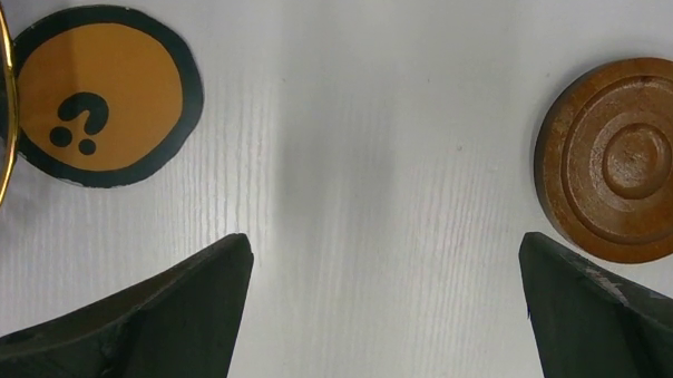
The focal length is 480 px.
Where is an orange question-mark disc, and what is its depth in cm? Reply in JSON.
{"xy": [109, 84], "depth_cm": 22.1}
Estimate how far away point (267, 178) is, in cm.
23.7
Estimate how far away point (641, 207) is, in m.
0.257
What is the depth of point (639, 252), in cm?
26.0
